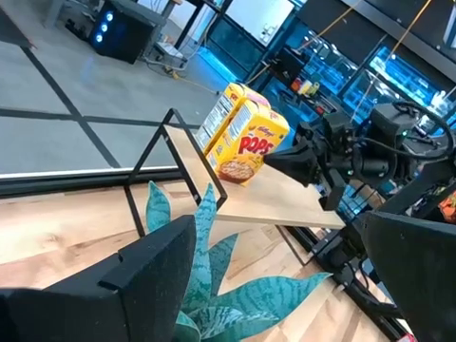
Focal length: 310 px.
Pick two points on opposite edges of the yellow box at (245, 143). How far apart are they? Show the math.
Real span ~ 7.3 cm
Endpoints: (226, 129), (262, 155)
Span in the image = sqrt((262 - 226)**2 + (155 - 129)**2) = 44 px
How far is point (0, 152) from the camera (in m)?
1.30
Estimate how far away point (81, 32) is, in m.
2.62
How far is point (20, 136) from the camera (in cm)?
143.2
